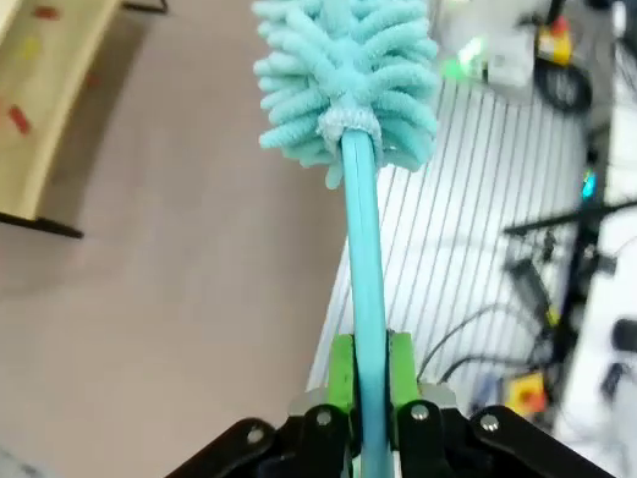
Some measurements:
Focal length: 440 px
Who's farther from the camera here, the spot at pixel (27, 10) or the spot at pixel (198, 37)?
the spot at pixel (198, 37)

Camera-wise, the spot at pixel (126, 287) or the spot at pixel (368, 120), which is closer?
the spot at pixel (368, 120)

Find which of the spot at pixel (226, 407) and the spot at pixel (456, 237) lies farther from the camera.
the spot at pixel (456, 237)

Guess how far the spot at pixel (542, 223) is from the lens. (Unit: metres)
around 0.607m

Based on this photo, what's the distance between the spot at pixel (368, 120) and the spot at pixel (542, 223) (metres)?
around 0.577m

